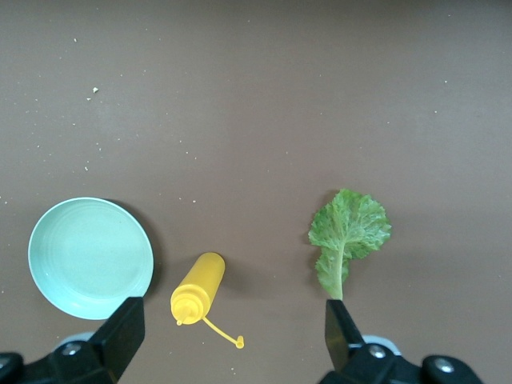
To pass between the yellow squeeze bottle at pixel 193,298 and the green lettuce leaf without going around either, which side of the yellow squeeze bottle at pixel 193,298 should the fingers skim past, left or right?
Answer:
right
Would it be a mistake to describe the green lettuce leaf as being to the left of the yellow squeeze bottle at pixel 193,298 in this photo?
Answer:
yes
